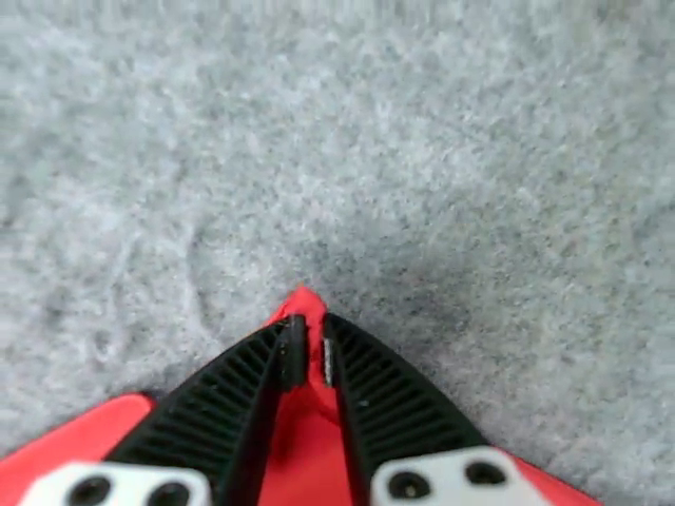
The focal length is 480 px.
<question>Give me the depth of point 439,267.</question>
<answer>Approximately 134 mm</answer>
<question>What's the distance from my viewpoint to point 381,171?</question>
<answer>Approximately 128 mm</answer>
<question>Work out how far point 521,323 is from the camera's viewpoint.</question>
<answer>Approximately 138 mm</answer>
